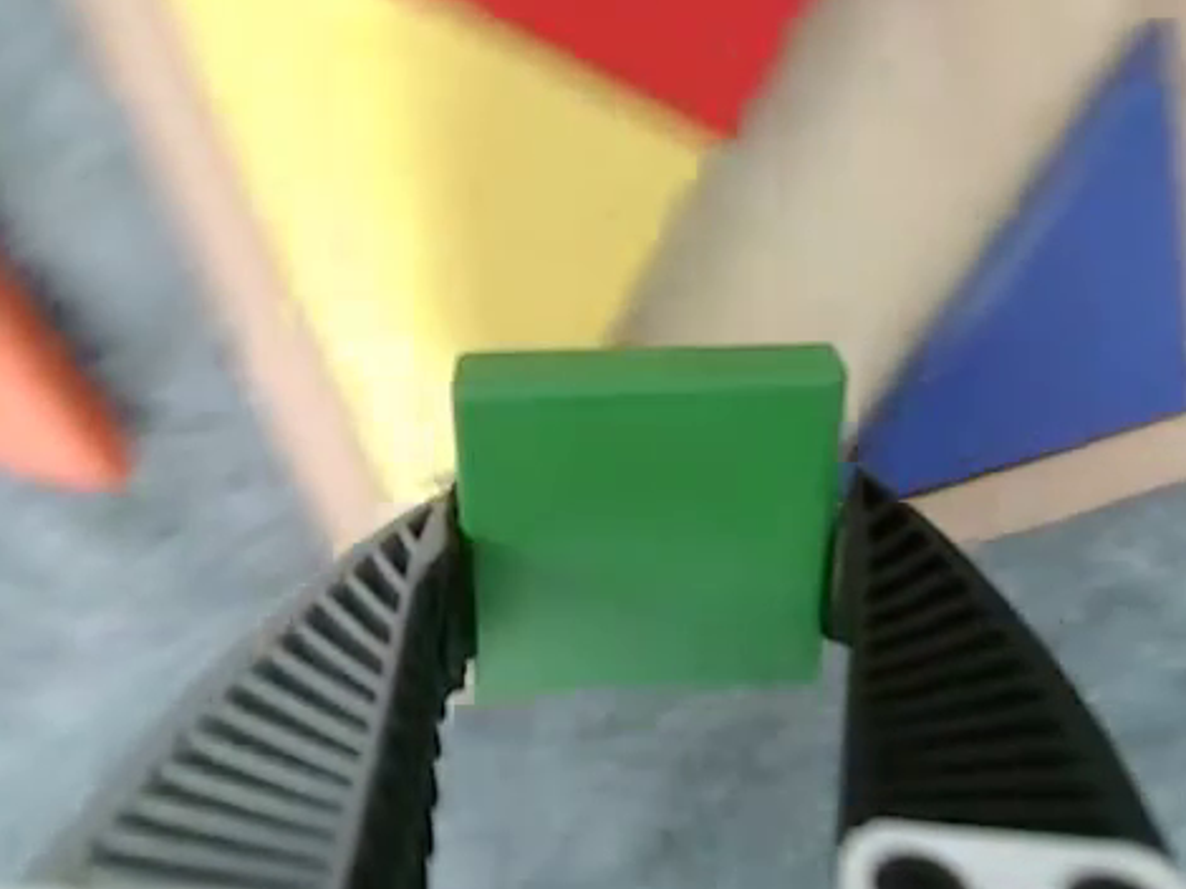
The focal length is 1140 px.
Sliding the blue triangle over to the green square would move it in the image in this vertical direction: down.
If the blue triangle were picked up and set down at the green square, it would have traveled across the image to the left.
